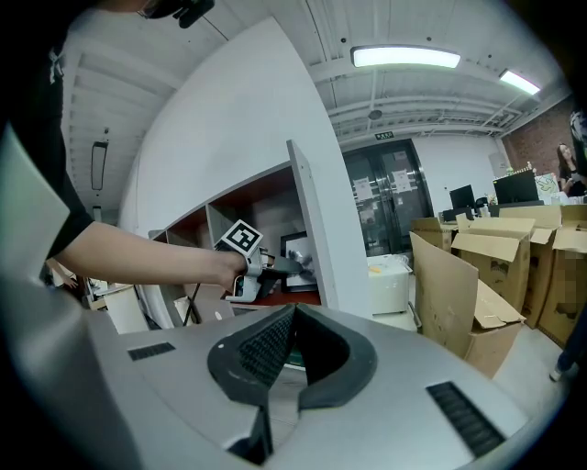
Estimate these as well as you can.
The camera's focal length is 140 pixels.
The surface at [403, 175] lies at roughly 228.2 centimeters from the camera.
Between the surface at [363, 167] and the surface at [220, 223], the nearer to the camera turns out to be the surface at [220, 223].
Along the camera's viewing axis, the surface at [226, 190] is 29.9 centimeters out.
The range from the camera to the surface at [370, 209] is 263.7 centimeters.
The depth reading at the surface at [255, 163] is 41.1 centimeters.
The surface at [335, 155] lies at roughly 32.9 centimeters from the camera.
